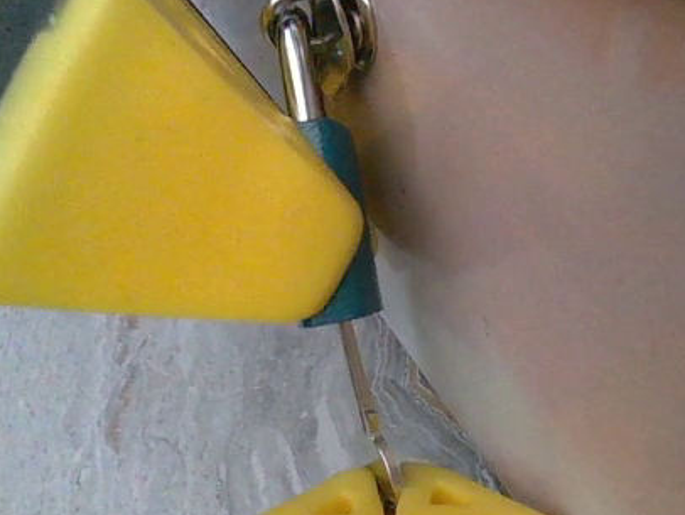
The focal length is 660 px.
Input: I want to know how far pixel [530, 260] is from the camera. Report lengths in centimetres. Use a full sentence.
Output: From the lens, pixel [530, 260] is about 7.1 cm away.
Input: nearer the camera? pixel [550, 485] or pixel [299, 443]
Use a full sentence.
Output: Comparing pixel [550, 485] and pixel [299, 443], the smaller distance from the camera belongs to pixel [550, 485].
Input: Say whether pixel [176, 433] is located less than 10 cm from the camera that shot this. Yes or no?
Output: no
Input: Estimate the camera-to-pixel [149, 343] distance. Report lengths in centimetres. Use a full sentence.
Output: The estimated depth of pixel [149, 343] from the camera is 24.6 cm.
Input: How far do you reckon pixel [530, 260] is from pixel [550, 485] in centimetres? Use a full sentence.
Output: A string stretched from pixel [530, 260] to pixel [550, 485] would measure 2.9 cm.
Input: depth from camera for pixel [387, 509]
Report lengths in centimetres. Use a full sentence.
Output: The range from the camera to pixel [387, 509] is 8.0 cm.
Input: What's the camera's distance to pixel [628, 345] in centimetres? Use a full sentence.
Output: In camera coordinates, pixel [628, 345] has a depth of 6.0 cm.
